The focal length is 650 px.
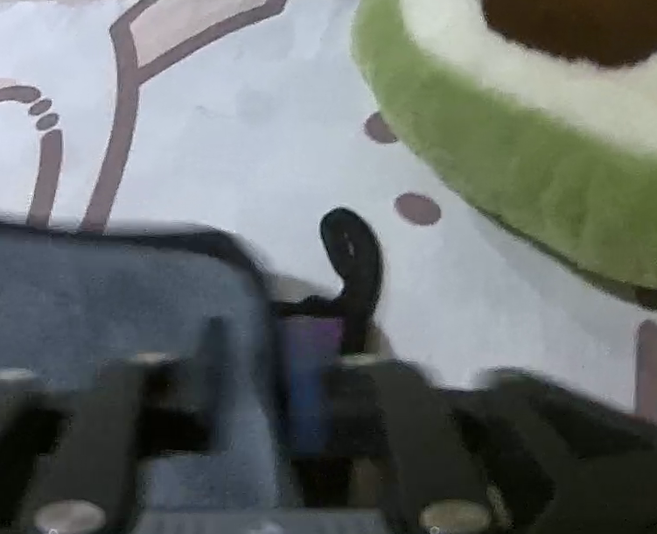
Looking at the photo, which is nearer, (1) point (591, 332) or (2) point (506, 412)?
(2) point (506, 412)

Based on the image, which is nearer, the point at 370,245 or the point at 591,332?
the point at 591,332

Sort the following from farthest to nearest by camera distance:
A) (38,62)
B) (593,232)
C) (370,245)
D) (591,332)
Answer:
(38,62), (370,245), (591,332), (593,232)

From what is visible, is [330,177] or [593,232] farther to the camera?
[330,177]

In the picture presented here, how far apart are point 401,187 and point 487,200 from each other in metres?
0.051

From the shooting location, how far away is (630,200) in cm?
16.3

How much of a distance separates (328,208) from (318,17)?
0.121 metres

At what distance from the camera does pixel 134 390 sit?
86mm

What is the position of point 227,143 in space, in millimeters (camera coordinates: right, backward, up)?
(-43, -270, 52)

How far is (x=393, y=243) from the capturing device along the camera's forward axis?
0.772 ft

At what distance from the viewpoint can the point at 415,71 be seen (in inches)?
7.73

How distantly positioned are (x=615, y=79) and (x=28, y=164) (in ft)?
0.808

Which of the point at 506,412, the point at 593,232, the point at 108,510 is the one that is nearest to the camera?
the point at 108,510

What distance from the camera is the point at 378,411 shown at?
86 millimetres

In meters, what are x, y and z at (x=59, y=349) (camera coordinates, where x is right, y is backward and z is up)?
(-0.087, -0.198, -0.029)

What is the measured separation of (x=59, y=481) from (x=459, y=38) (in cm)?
16.8

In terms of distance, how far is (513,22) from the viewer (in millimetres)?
180

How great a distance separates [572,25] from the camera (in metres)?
0.172

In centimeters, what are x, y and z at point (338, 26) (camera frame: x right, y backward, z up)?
(0.6, -30.4, 11.7)

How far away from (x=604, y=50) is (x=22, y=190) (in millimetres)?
240

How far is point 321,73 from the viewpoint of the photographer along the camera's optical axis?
0.287 meters

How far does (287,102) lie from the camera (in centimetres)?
28.0

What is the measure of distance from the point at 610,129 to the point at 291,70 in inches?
6.64
